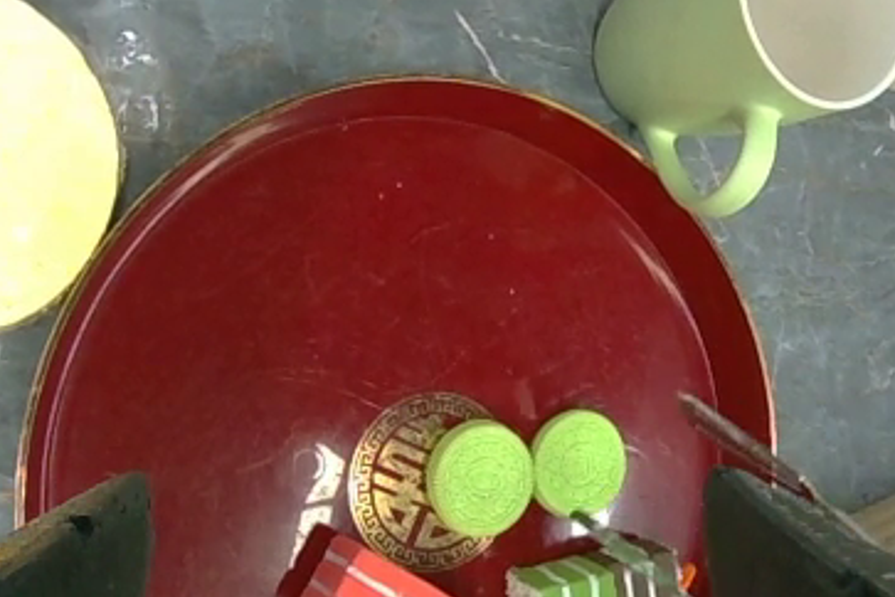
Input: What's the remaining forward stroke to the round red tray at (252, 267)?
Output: 169mm
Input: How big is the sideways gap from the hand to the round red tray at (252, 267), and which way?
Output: 63mm left
